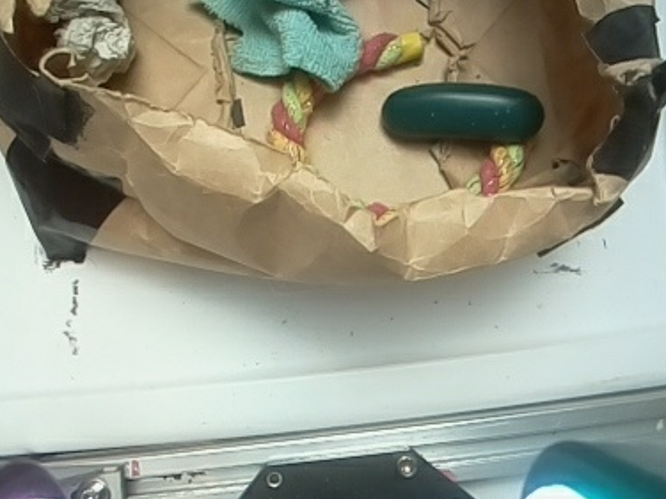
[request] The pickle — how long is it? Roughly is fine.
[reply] about 8 cm
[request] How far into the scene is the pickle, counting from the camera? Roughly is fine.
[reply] about 28 cm
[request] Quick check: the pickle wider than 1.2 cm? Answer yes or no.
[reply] yes
